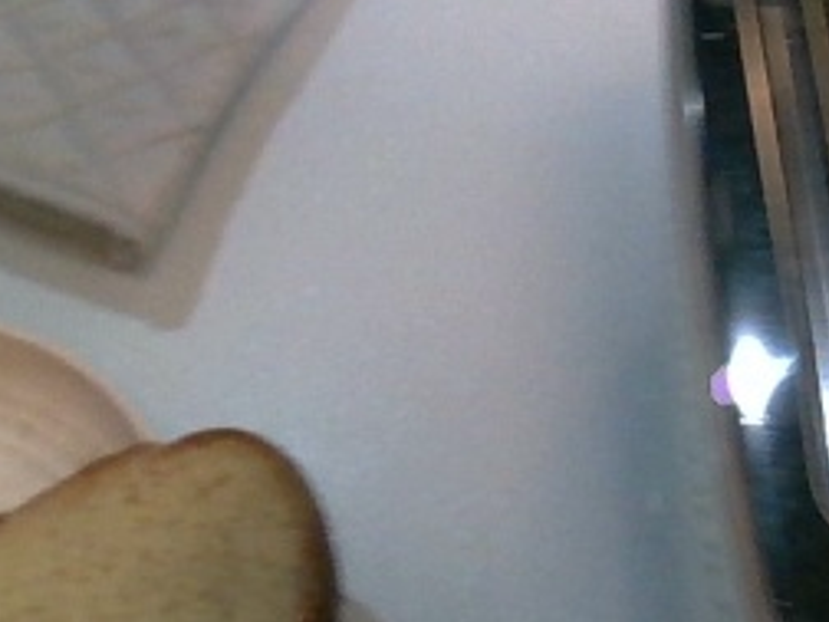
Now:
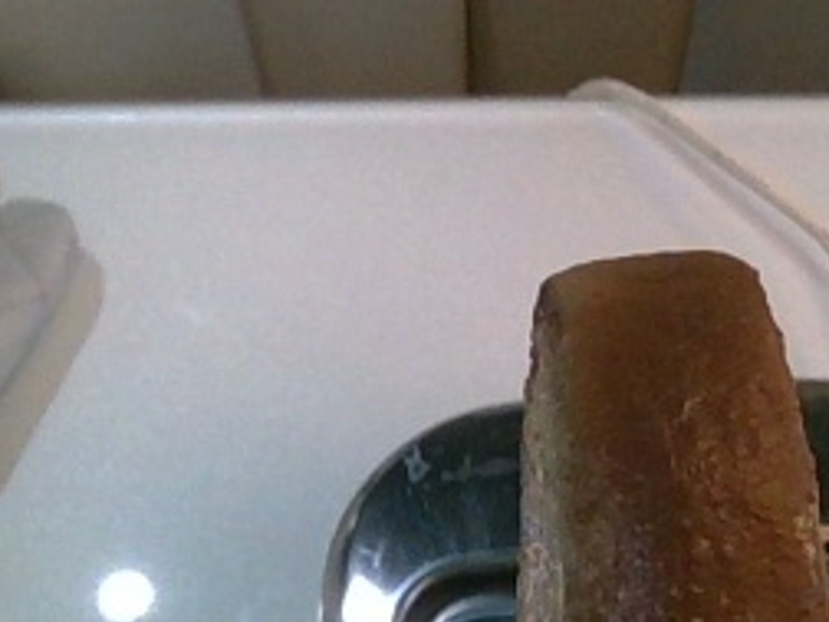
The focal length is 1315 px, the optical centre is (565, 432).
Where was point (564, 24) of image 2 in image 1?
out of view
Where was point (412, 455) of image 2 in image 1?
out of view
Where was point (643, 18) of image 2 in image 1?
out of view
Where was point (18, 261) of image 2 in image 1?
out of view
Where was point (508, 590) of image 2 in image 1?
out of view
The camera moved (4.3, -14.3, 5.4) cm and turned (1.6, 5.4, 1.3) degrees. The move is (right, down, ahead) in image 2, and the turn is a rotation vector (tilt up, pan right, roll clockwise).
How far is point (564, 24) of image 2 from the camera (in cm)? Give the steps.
Match in image 1: out of view, so can't triangulate
Estimated depth ≈ 73.9 cm
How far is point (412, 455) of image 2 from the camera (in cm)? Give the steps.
Match in image 1: out of view, so can't triangulate
Estimated depth ≈ 28.4 cm
